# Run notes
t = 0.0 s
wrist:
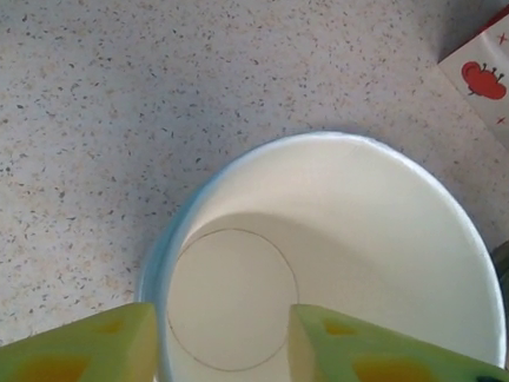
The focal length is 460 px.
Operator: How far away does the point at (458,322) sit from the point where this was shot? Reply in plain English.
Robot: Roughly 130 mm from the viewpoint.
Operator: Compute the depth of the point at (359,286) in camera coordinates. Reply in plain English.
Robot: That's 168 mm.
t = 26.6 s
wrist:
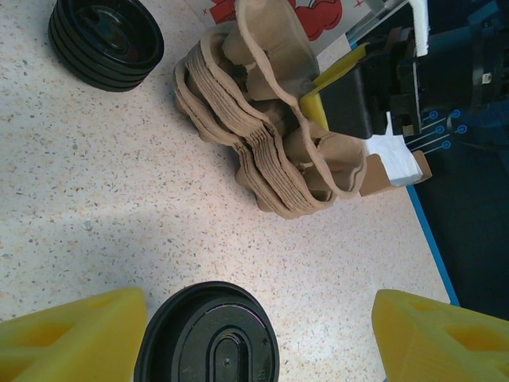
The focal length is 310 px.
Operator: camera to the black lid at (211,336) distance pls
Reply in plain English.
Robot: Depth: 164 mm.
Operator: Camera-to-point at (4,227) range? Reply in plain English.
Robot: 220 mm, roughly.
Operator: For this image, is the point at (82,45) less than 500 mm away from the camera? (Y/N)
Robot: Y
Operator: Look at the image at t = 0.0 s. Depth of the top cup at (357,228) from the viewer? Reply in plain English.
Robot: Approximately 157 mm.
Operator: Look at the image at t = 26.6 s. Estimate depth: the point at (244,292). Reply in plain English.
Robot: 197 mm.
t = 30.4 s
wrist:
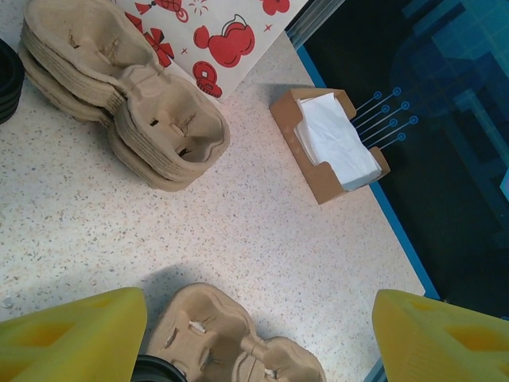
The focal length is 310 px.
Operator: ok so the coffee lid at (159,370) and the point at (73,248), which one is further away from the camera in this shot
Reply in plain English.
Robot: the point at (73,248)
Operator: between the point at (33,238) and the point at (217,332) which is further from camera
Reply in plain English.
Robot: That would be the point at (217,332).
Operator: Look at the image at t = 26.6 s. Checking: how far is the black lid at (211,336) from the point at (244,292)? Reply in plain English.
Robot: Around 40 mm, point to point.
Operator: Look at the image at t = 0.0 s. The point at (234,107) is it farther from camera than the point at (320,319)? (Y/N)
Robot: Y
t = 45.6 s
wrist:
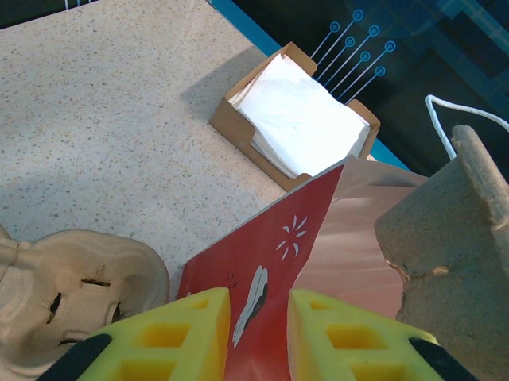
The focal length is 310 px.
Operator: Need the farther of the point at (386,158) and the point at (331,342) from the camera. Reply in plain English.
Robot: It's the point at (386,158).
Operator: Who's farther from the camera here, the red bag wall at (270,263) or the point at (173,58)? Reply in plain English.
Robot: The point at (173,58) is more distant.
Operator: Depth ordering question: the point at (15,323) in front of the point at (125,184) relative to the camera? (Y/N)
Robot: Y
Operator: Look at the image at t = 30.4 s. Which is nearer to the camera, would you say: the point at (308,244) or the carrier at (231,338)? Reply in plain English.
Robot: Closer: the carrier at (231,338)
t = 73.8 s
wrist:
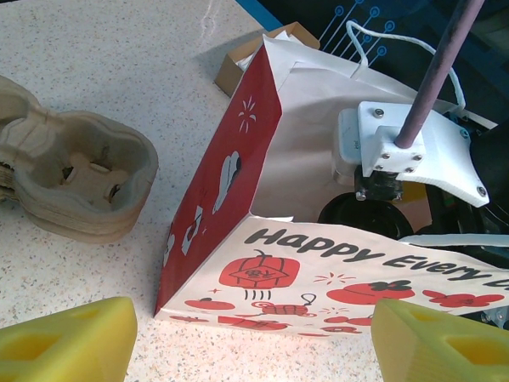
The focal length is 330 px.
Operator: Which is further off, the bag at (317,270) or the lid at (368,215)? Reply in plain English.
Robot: Looks like the lid.
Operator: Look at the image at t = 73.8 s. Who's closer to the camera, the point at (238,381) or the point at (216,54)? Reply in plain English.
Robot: Pretty sure it's the point at (238,381).
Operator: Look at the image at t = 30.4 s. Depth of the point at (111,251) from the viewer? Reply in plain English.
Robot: I'd say 311 mm.
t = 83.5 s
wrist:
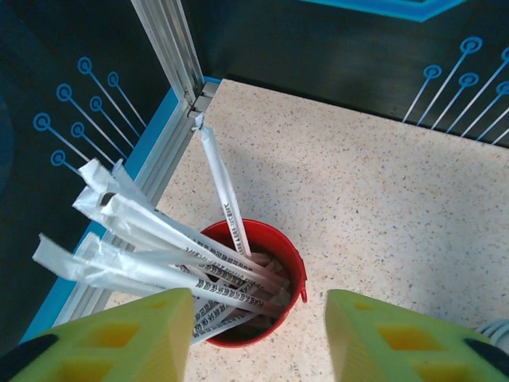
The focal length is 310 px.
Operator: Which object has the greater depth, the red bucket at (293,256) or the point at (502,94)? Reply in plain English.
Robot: The point at (502,94) is the more distant one.
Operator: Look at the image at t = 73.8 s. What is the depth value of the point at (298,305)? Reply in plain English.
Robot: It's roughly 245 mm from the lens.
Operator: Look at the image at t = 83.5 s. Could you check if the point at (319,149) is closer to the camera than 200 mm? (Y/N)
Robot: N
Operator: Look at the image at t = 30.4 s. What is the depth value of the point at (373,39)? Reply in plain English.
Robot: Close to 689 mm.
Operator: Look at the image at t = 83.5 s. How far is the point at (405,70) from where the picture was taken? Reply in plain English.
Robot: Close to 343 mm.
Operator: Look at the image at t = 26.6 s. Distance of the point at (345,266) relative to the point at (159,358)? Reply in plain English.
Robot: Roughly 355 mm.
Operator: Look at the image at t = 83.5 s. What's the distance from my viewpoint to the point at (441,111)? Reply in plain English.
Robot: About 373 mm from the camera.
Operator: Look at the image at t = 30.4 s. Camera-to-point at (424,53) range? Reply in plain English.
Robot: Roughly 626 mm.
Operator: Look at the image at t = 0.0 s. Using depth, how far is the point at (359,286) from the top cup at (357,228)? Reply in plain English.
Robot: ~24 mm
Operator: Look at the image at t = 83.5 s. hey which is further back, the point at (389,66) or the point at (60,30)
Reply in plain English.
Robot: The more distant is the point at (389,66).
